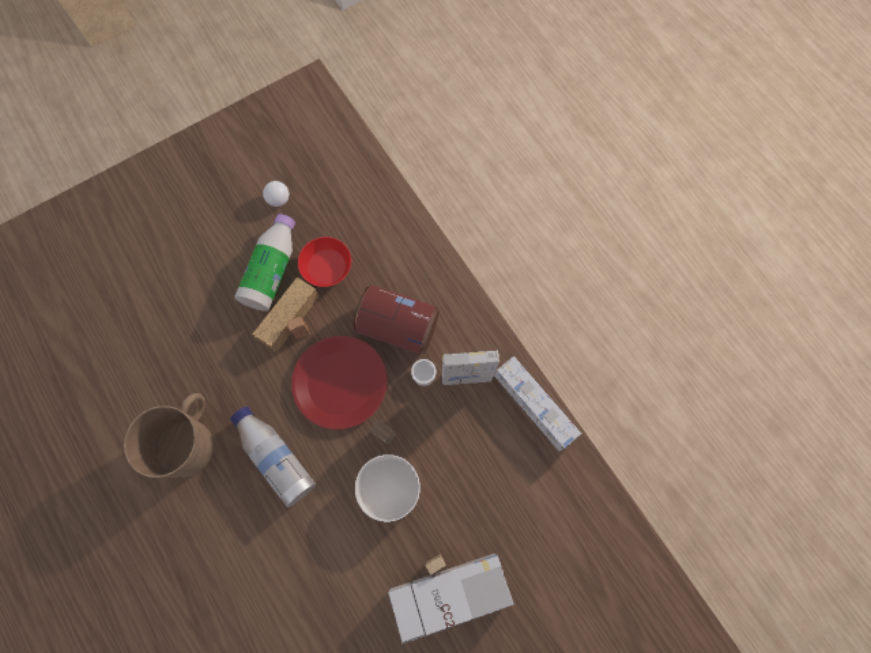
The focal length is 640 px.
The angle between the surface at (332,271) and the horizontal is 1 degree.
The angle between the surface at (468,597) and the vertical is 90 degrees.
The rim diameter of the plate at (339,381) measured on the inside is 13.3 cm.
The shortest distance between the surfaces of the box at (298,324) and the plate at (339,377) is 2.0 cm.
